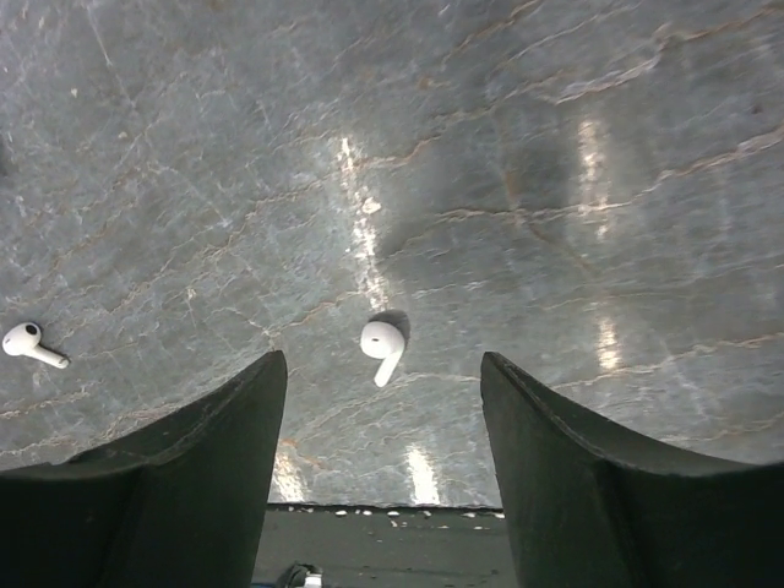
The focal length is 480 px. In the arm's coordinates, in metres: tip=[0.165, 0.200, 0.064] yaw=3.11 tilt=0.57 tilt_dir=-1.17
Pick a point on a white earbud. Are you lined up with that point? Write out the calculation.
White earbud: at (382, 342)
Spot straight below the gripper: (418, 302)
Error right in the image ≈ -0.013 m
Error up in the image ≈ -0.015 m
Image right, in the arm's axes = (cos(yaw), sin(yaw)) = (cos(3.11), sin(3.11)) = (-1.000, 0.032)
Image up, in the arm's axes = (-sin(yaw), cos(yaw)) = (-0.032, -1.000)
Move = error right × image right + error up × image up = -0.013 × (-1.000, 0.032) + (-0.015) × (-0.032, -1.000) = (0.013, 0.015) m
New position = tip + move = (0.165, 0.200) + (0.013, 0.015) = (0.178, 0.215) m
Distance to move = √(0.013² + 0.015²) = 0.01985 m
Lined up (within 0.02 m)? 0.01985 < 0.02, so yes
